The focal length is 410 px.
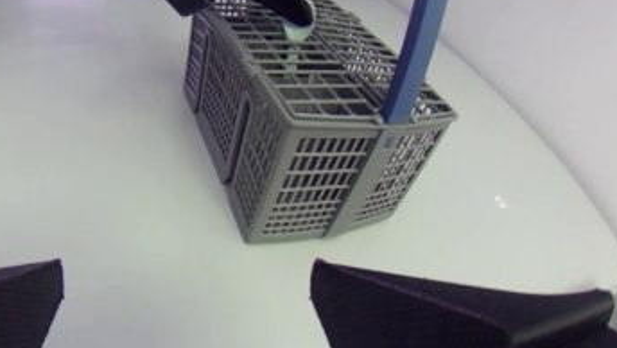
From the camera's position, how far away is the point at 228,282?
270 millimetres

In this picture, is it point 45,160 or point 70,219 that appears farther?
point 45,160

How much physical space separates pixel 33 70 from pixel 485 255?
1.703 feet

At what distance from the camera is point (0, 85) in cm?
33.5

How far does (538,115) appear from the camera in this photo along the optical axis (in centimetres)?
65.8

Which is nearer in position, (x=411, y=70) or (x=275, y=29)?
(x=411, y=70)

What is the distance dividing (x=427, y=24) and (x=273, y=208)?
0.500 ft

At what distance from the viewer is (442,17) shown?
21.0cm

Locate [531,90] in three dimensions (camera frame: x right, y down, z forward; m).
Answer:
(0.424, -0.143, 0.663)

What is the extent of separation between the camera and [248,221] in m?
0.29

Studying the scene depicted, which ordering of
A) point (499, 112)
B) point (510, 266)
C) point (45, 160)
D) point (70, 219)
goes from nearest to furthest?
point (70, 219), point (45, 160), point (510, 266), point (499, 112)

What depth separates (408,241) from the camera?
0.36 metres

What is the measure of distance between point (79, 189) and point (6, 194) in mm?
61

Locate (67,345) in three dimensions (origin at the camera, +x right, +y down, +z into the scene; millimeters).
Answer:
(-137, 106, 197)

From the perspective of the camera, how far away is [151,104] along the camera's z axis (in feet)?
1.25

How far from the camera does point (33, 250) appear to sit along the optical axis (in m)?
0.23

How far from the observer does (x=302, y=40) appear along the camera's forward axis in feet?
0.97

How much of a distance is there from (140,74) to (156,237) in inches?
8.82

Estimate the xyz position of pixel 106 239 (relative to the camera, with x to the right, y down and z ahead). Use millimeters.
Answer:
(-140, 48, 259)

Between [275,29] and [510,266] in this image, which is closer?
[275,29]

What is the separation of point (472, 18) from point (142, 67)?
65.7 cm

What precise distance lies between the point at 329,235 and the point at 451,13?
2.254 feet

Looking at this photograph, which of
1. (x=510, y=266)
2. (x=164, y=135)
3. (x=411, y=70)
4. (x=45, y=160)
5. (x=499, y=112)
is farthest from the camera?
(x=499, y=112)
